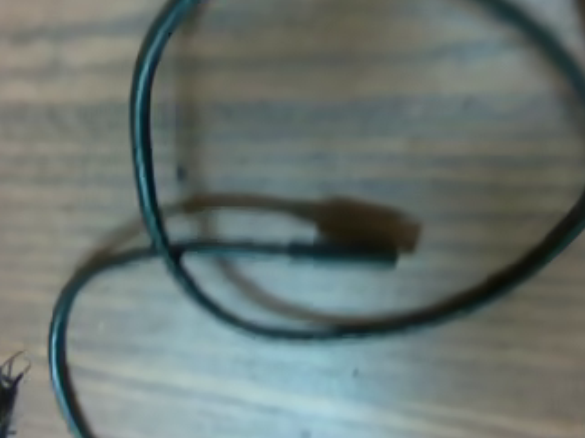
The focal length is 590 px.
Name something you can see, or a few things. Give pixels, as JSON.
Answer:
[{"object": "looped cable", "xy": [149, 75]}]

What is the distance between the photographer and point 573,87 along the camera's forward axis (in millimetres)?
144

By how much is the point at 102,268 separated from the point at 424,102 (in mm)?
111

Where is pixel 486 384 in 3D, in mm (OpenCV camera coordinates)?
(62, 53, 189)

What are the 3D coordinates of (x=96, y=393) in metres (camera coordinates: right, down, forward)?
(-0.068, 0.061, 0.212)

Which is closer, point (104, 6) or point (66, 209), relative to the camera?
point (104, 6)

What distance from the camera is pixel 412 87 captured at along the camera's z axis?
5.87 inches

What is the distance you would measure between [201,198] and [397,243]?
5.8 cm

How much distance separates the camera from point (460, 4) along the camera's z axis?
138 millimetres

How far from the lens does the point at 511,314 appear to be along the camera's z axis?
0.18 m

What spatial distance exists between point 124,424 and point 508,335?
0.450 feet

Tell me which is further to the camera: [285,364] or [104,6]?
[285,364]

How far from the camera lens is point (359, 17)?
143 mm

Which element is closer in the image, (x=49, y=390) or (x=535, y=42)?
(x=535, y=42)

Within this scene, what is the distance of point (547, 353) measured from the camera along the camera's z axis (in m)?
0.18

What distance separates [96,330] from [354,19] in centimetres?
13.0

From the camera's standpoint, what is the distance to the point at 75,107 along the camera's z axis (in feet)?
0.54

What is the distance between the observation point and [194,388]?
20.5 cm
